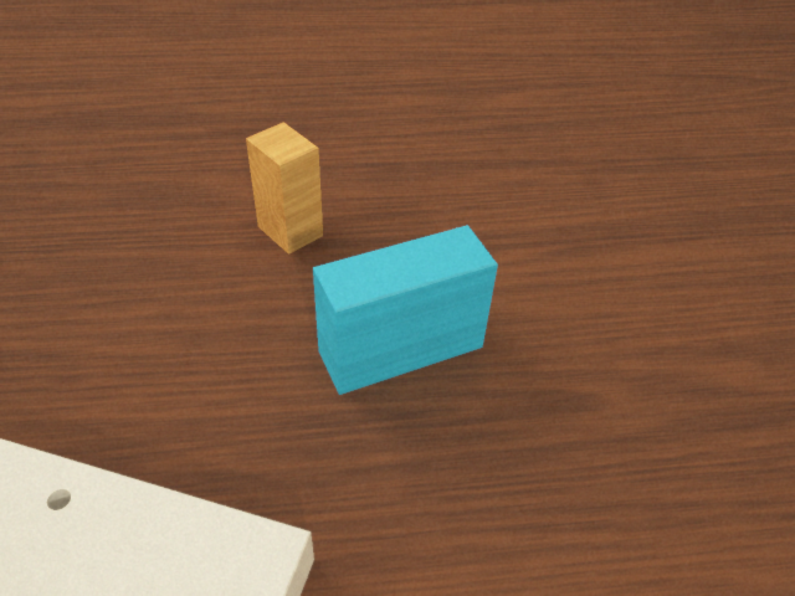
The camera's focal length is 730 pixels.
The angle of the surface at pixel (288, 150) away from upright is 89°.
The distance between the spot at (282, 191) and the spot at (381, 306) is 3.4 in.
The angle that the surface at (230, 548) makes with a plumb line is 90°.
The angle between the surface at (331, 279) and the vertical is 89°.
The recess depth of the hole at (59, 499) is 0.3 in.
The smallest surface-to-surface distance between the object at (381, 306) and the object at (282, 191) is 2.4 in.
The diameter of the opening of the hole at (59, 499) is 0.3 in.
